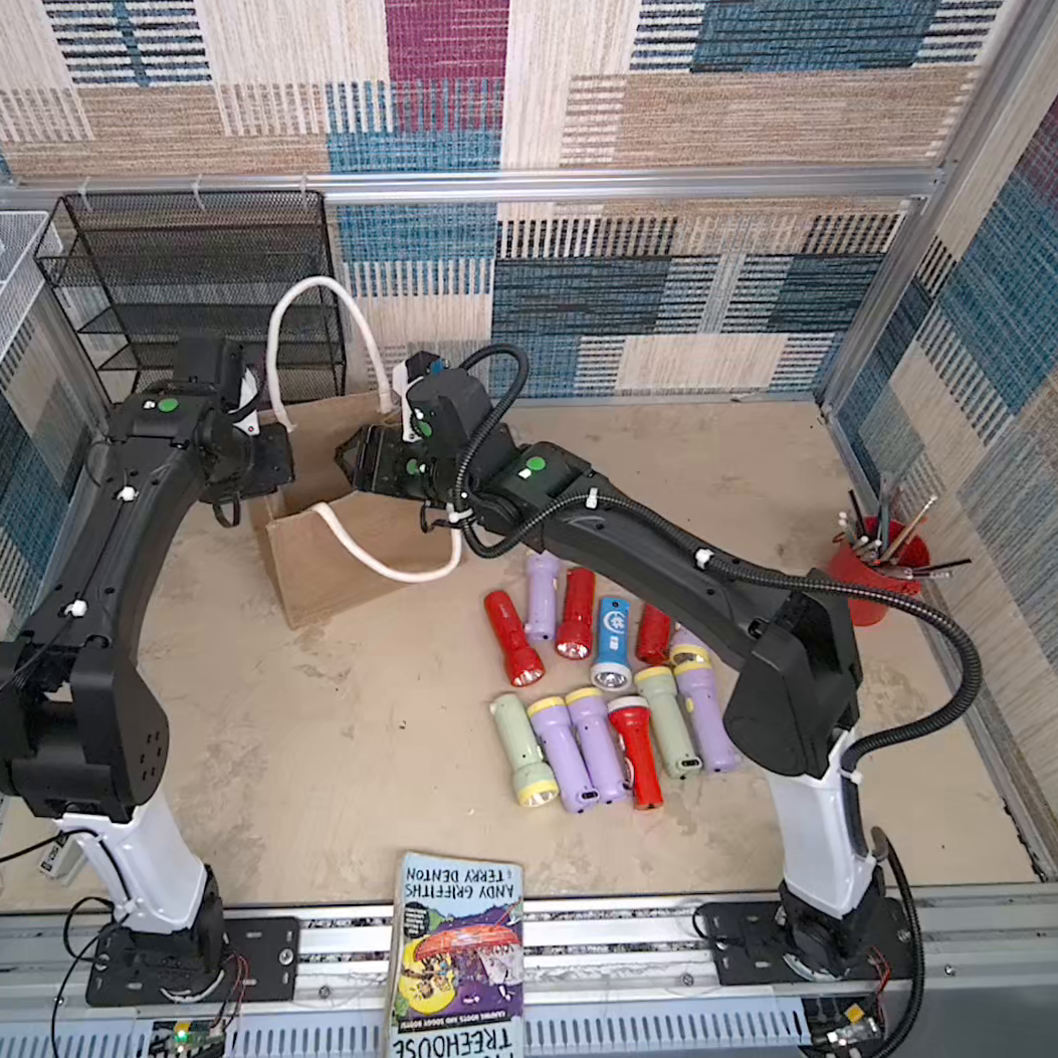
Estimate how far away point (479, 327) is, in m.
1.159
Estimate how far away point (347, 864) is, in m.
0.810
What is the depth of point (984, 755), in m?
0.923
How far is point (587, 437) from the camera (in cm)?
119.2
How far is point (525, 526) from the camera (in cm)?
58.8
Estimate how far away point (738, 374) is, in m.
1.248
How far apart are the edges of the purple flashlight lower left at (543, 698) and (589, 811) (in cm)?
12.8
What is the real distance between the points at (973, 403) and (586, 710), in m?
0.616
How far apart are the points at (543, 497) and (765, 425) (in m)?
0.741
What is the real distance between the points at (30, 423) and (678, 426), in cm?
96.2
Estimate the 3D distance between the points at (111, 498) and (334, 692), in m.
0.472
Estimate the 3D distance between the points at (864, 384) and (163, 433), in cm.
106.8
